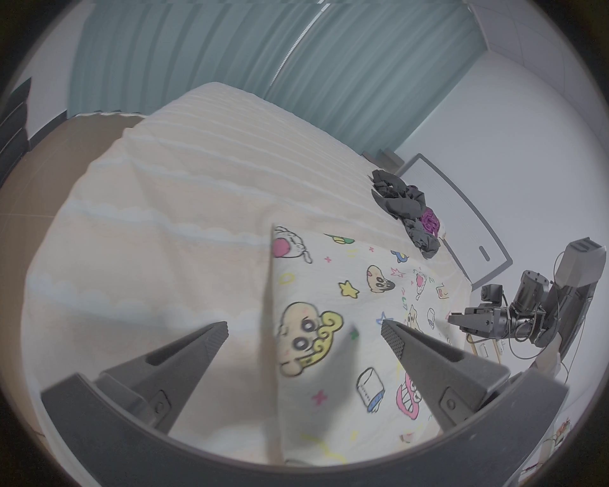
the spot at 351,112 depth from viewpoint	1243 mm
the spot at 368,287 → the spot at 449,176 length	1902 mm
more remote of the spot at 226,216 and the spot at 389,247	the spot at 389,247
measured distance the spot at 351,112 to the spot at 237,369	1809 mm
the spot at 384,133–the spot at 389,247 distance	1864 mm
